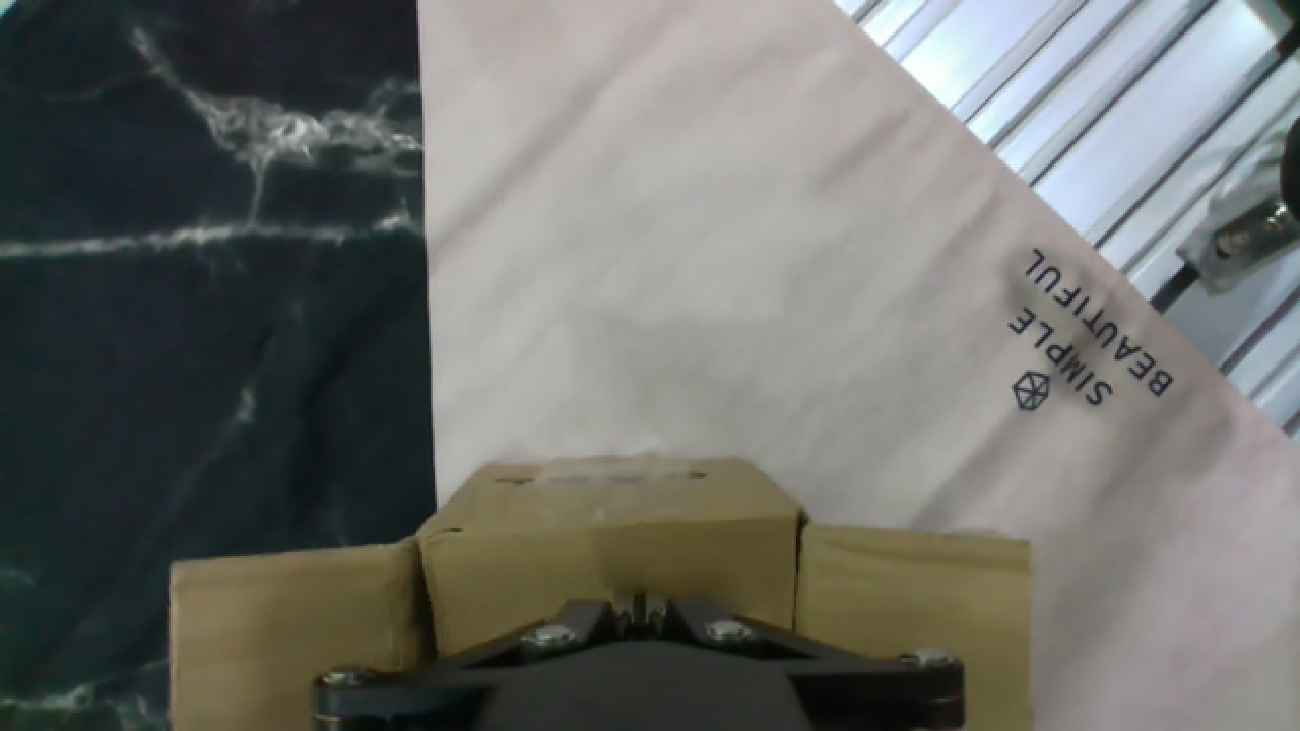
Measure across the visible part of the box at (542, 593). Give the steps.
Actual span ≈ 21.1 cm
Edges: (171, 593), (1028, 593)
Apparent span = 1028 − 171 = 857 px
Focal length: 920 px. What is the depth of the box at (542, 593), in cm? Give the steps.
Depth = focal length × actual span / apparent span = 920 × 21.1 / 857 = 22.7 cm
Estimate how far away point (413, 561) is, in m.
0.251
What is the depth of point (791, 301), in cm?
39.2
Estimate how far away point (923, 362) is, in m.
0.395
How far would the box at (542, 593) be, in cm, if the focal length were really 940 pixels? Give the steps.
Depth = focal length × actual span / apparent span = 940 × 21.1 / 857 = 23.1 cm
